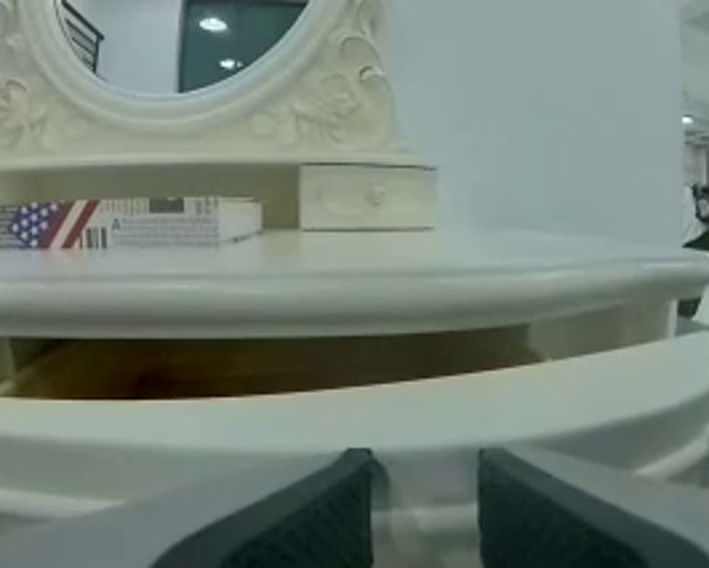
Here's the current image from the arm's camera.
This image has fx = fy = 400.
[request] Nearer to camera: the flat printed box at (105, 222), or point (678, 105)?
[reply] The flat printed box at (105, 222).
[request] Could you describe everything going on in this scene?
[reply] A cream-coloured dressing table with a carved mirror frame stands against a pale wall, and its wide front drawer is partly open. A printed box lies on the tabletop beside a small closed drawer. Two dark gripper fingers reach in from the bottom of the view.
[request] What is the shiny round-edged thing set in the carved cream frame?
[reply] It is a mirror.
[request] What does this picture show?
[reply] It shows a robot gripper in front of a cream vanity table with an open drawer.
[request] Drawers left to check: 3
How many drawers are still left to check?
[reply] 3 drawers
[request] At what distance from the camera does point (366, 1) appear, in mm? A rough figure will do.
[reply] 538 millimetres.
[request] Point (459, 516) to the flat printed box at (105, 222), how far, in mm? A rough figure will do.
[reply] 309 millimetres.
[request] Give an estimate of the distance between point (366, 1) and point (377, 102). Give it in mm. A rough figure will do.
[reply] 166 millimetres.
